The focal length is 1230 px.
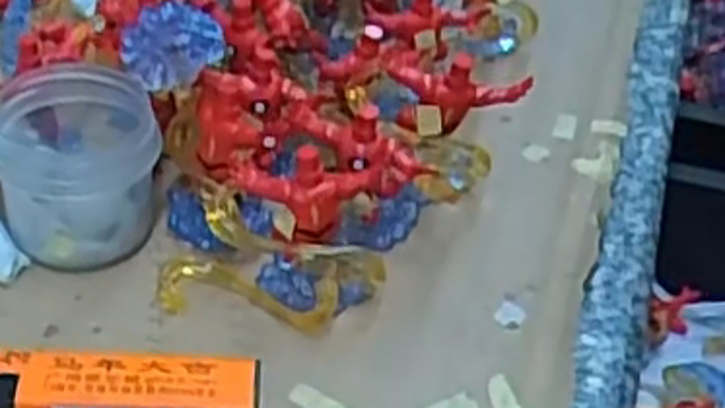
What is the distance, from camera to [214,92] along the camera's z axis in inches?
15.89

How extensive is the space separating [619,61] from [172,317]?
0.24 metres

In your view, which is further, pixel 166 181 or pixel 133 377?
pixel 166 181

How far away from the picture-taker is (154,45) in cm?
40.0

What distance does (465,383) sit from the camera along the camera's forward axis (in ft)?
1.20

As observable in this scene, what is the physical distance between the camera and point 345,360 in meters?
0.37

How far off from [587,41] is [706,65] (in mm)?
406

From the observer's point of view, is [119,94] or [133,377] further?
[119,94]

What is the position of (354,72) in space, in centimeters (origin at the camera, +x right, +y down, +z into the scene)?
(-0.3, -4.6, 42.8)

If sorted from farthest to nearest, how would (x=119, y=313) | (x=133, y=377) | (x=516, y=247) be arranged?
(x=516, y=247)
(x=119, y=313)
(x=133, y=377)

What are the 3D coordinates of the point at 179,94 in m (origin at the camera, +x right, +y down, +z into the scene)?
(-0.059, -0.036, 0.394)

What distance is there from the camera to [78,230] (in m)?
0.39

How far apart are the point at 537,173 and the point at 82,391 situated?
0.19 meters

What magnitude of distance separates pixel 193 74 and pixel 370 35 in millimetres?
67

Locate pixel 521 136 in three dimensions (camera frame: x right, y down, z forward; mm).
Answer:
(59, -25, 464)

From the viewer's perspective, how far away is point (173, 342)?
375 mm

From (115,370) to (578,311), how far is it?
0.15 metres

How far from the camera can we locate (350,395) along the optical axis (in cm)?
35.8

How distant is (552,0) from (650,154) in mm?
81

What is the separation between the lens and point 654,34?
55.2 cm

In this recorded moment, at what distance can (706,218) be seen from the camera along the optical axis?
0.73m

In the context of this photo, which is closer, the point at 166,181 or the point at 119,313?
the point at 119,313

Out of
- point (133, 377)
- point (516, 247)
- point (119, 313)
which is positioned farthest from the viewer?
point (516, 247)
